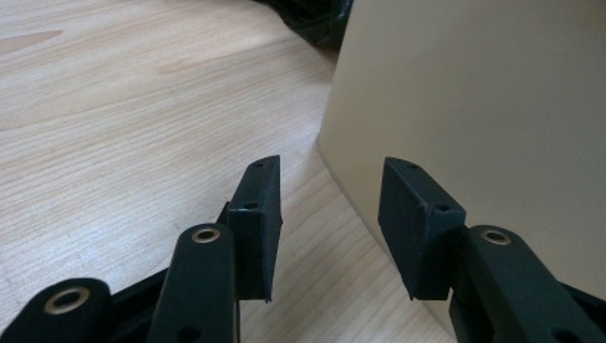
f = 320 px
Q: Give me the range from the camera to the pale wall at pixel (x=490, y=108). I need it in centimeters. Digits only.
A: 8
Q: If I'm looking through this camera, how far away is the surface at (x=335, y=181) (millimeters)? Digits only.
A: 168
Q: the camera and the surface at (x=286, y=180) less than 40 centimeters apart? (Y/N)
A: Y
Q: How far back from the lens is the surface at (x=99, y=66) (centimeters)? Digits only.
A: 18
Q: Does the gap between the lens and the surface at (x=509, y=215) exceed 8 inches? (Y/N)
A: N
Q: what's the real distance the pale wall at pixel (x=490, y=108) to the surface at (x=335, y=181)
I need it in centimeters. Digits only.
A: 10
